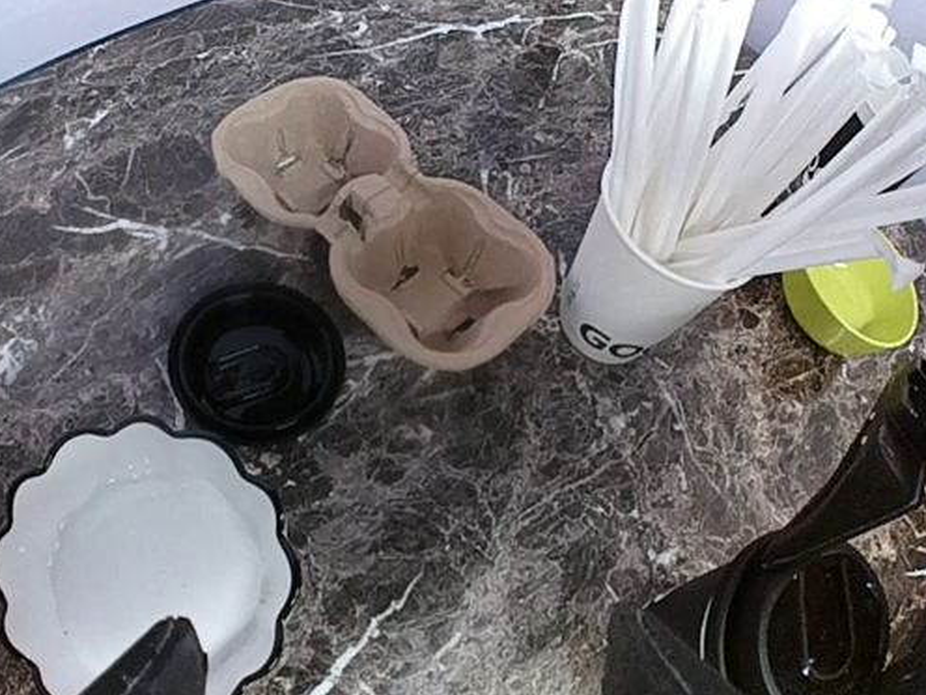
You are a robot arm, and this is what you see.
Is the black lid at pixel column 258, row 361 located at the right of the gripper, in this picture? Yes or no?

No.

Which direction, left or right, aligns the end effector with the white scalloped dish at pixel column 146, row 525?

Left.

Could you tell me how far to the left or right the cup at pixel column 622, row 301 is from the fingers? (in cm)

Right 10.8 cm.

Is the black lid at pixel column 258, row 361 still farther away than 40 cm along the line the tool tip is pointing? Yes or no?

No.

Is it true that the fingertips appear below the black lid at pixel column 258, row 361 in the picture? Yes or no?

Yes.

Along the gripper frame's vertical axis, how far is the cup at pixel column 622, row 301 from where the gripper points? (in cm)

Down 2.8 cm.

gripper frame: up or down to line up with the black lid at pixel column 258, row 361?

Down.

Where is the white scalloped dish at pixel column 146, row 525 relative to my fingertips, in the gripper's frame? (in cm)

Left 12.0 cm, down 12.0 cm, forward 15.2 cm.

